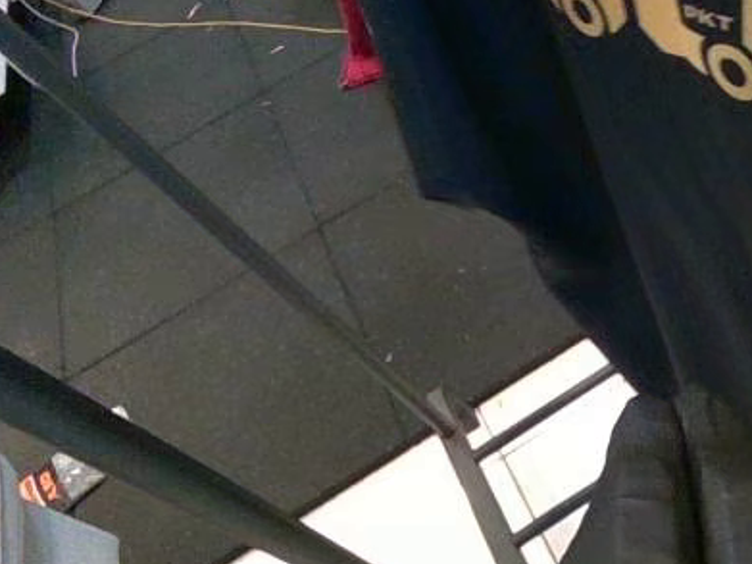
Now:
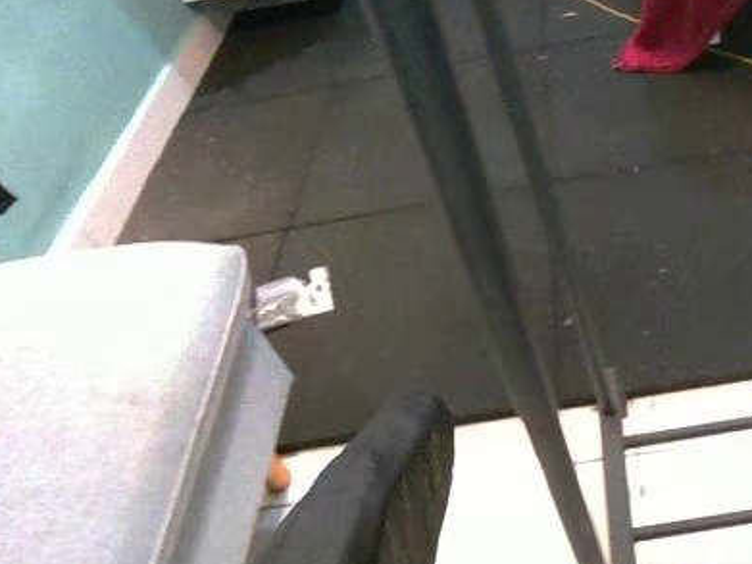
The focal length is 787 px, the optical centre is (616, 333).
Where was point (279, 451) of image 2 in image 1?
out of view
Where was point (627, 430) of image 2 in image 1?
[480, 439]
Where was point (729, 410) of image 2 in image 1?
[571, 378]
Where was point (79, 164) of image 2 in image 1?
out of view
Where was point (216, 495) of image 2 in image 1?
out of view
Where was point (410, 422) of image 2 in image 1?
on the gripper
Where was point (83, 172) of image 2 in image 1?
out of view
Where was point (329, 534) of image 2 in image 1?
on the gripper
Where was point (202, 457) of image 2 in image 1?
out of view
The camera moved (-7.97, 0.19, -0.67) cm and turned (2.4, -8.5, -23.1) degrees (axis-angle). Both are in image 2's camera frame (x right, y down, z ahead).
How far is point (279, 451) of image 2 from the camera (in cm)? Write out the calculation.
Match in image 1: out of view, so can't triangulate
Depth ~ 101.6 cm
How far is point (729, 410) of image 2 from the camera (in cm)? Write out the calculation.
Match in image 1: (571, 378)
Lens distortion: small
Without the rotation = (571, 378) rotated by (-2.4, 8.5, 23.1) degrees = (664, 412)
Parallax in x = 664 - 729 = -65 px
Pixels from centre = 664 - 616 = 48 px
Depth = (focal length * move right - pixels from centre * move ahead) / parallax = (787 * (-7.97) - 48 * (-0.67)) / (-65) = (-6272.39 - (-32.16)) / (-65) = -6240.23 / (-65) = 96.0 cm
